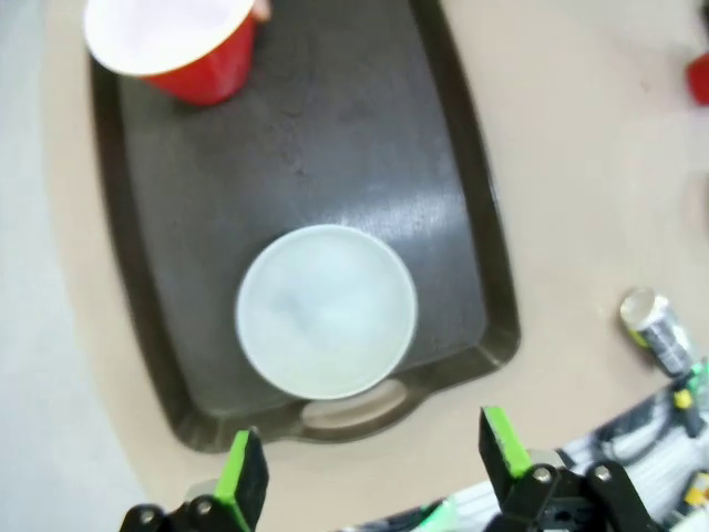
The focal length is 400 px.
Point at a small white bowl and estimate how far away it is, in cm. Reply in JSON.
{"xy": [326, 313], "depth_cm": 29.7}
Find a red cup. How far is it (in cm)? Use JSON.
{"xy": [191, 47], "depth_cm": 17.0}
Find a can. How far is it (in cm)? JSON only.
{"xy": [648, 316], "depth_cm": 30.9}
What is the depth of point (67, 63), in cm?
25.4
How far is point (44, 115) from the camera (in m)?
0.26
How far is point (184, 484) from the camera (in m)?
0.30
